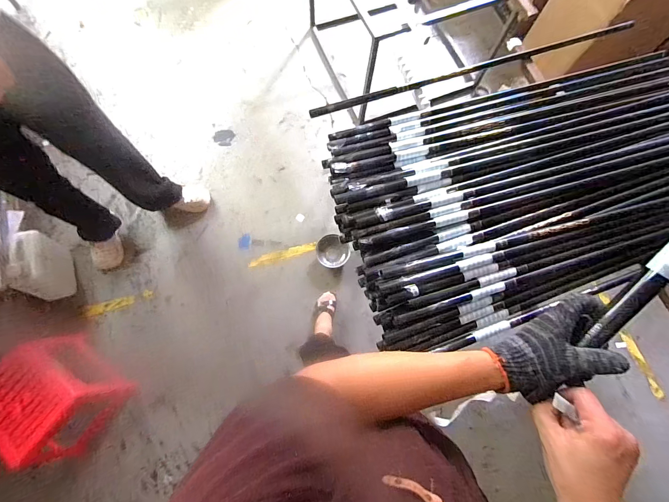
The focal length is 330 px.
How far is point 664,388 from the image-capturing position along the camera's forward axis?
4.195 ft

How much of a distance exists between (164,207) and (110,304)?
0.441m

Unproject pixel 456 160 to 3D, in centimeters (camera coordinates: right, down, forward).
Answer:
(32.0, -23.7, 85.8)

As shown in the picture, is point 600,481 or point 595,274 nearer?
point 600,481

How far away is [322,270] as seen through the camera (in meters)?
1.386

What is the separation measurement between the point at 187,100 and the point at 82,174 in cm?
59.4

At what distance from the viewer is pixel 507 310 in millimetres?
778

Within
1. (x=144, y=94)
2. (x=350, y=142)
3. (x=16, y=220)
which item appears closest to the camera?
(x=350, y=142)

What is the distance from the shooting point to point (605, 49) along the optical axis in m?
1.370

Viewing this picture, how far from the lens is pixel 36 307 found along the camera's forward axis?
46.09 inches

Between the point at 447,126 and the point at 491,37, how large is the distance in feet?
4.170

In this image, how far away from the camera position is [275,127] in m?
1.617

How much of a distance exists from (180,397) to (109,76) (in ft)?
5.158

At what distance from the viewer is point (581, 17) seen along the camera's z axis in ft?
4.799

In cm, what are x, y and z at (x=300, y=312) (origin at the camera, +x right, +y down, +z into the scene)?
(-14.1, 25.1, 134.3)

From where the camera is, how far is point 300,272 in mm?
1375

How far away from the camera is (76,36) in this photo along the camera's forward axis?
165.4 cm

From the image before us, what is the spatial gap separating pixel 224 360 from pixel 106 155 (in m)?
0.822

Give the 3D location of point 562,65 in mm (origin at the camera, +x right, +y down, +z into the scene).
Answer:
(1018, -826, 1461)

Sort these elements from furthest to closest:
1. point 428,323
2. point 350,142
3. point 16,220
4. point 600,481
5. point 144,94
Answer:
1. point 144,94
2. point 16,220
3. point 350,142
4. point 428,323
5. point 600,481

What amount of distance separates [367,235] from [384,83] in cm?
100.3

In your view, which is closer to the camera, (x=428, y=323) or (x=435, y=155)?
(x=428, y=323)

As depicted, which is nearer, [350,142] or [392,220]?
[392,220]
